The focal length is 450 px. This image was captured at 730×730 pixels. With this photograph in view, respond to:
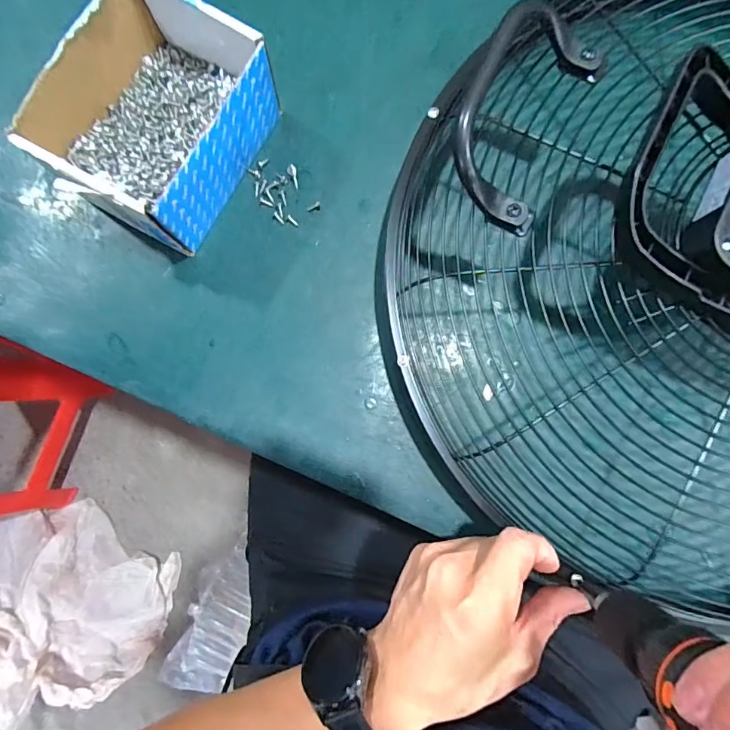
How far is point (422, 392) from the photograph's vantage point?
12.98 inches

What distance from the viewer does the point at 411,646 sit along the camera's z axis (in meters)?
0.254

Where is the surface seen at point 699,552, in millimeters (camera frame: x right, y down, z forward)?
(228, 128, 318)

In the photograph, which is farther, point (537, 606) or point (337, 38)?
point (337, 38)

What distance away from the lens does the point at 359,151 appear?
1.145 feet

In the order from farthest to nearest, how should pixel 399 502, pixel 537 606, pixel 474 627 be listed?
1. pixel 399 502
2. pixel 537 606
3. pixel 474 627

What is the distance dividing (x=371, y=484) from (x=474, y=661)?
121 millimetres

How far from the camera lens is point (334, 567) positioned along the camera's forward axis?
446 mm

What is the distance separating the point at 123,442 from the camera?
1094 mm

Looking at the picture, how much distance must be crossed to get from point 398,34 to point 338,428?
30.8cm

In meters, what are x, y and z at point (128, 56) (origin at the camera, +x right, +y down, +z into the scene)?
(-0.165, -0.215, 0.310)

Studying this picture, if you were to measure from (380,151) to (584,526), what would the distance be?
312mm

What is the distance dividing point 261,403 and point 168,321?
0.302 feet

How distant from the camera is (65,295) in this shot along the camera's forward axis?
33.4 cm

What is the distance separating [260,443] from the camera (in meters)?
0.323

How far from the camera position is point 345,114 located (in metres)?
0.350

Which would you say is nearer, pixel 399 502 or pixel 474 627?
pixel 474 627

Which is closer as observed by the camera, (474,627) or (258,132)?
(474,627)

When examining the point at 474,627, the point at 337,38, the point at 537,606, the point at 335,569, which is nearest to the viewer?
the point at 474,627

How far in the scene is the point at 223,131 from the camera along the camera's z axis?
280mm

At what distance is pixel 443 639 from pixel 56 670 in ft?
3.758

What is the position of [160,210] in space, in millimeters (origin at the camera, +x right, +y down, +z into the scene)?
(-124, -93, 268)

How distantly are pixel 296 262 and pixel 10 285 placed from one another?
0.218 m
